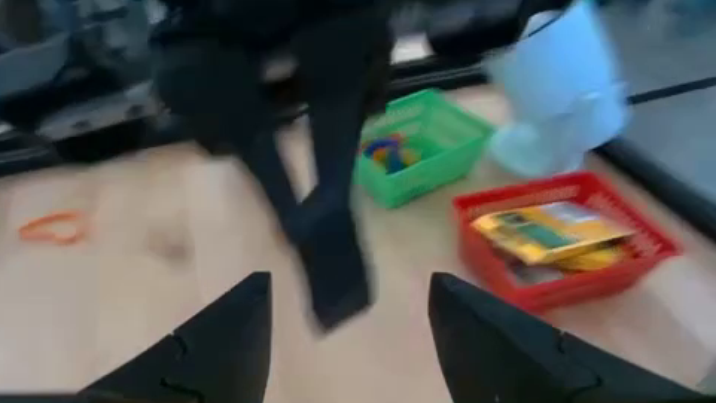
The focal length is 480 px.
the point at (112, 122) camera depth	17.0 centimeters.
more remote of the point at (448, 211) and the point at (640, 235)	The point at (448, 211).
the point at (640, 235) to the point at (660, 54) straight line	286.9 centimeters.
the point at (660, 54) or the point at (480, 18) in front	The point at (480, 18).
